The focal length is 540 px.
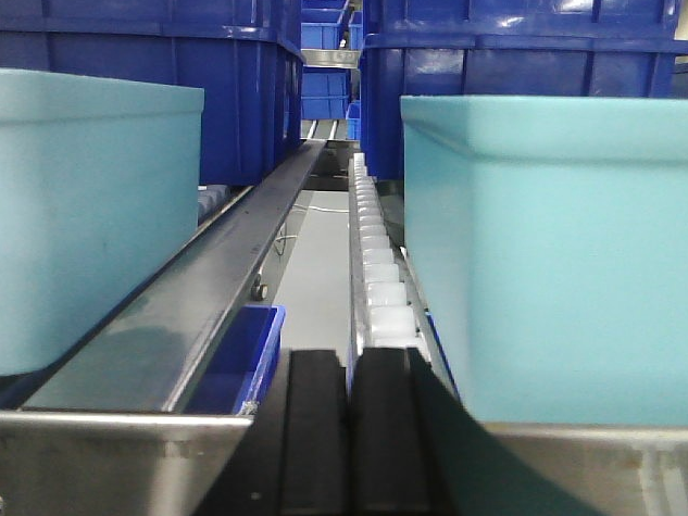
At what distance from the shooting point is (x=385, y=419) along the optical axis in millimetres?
88

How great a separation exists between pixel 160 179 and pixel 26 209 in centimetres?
13.7

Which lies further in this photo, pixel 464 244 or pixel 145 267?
pixel 145 267

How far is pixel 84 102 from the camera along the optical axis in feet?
0.761

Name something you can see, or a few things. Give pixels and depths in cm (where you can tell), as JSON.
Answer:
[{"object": "flat steel divider", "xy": [216, 301], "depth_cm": 29.0}, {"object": "roller track", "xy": [372, 259], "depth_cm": 40.0}, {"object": "small dark blue bin", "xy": [241, 350]}]

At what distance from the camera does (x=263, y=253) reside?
37.7 cm

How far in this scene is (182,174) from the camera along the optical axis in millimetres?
384

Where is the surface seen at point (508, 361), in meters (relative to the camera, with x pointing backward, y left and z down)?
(-0.200, -0.060, 0.038)

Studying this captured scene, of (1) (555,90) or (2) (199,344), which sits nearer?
(2) (199,344)

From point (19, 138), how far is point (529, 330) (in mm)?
200

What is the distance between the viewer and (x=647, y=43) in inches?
22.21

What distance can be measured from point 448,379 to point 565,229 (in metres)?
0.090

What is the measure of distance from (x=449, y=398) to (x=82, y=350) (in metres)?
0.196

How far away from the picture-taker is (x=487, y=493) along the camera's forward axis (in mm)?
68

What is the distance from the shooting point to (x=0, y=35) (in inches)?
20.39

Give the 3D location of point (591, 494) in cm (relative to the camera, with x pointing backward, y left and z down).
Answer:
(-18.4, -8.3, 7.9)

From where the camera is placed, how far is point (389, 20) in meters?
0.581

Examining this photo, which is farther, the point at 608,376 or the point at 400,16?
the point at 400,16
